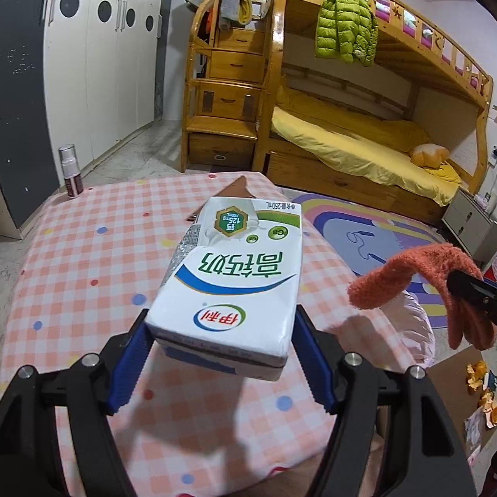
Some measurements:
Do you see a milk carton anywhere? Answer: yes
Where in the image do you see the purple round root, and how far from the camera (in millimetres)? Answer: purple round root not visible
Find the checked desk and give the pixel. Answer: (86, 264)
